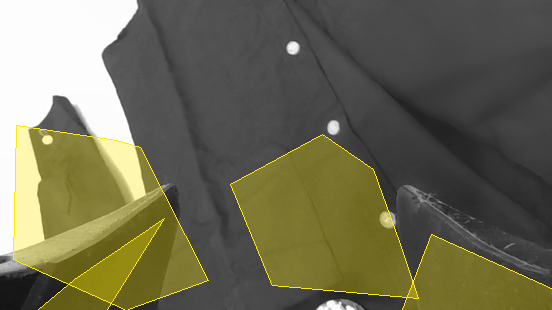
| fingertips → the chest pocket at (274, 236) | 16 cm |
